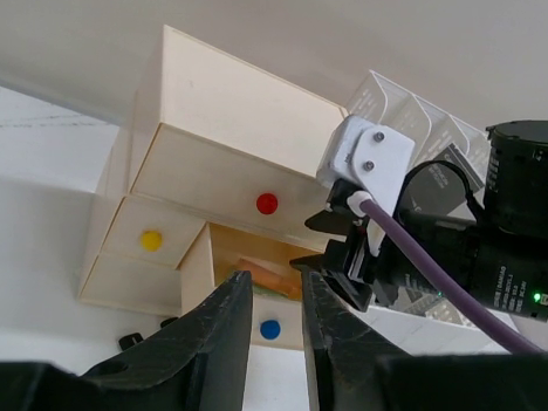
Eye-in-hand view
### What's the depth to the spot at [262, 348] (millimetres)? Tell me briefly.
It's roughly 551 mm from the lens.

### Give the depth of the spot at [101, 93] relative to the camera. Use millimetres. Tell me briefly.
Somewhere near 692 mm.

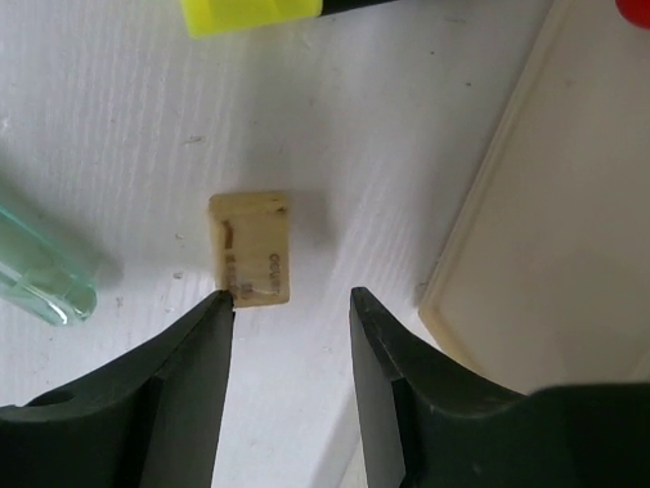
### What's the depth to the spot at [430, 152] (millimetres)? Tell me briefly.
It's roughly 159 mm from the lens.

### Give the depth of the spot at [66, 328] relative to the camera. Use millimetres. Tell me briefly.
Somewhere near 155 mm.

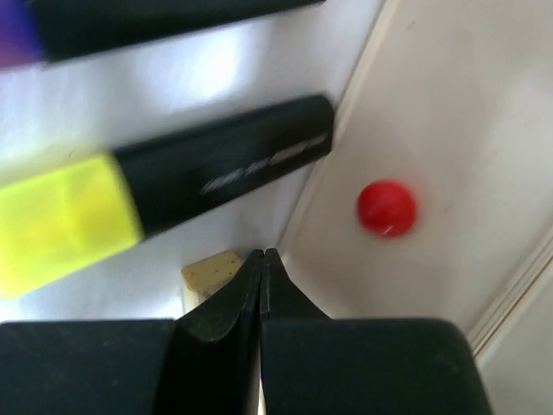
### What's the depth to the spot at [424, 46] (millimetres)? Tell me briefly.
It's roughly 109 mm from the lens.

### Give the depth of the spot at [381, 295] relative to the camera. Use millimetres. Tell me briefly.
Somewhere near 119 mm.

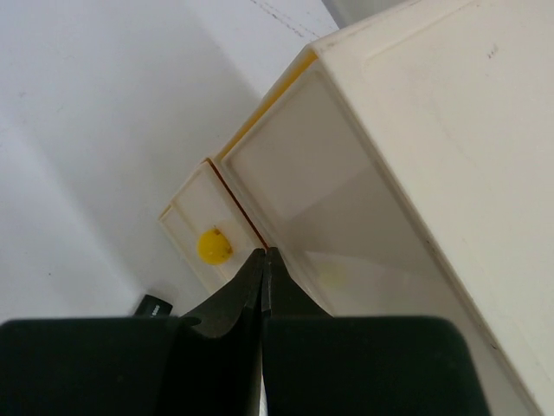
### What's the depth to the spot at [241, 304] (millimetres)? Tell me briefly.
It's roughly 85 mm from the lens.

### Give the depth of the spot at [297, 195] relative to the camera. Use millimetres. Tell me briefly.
Somewhere near 119 mm.

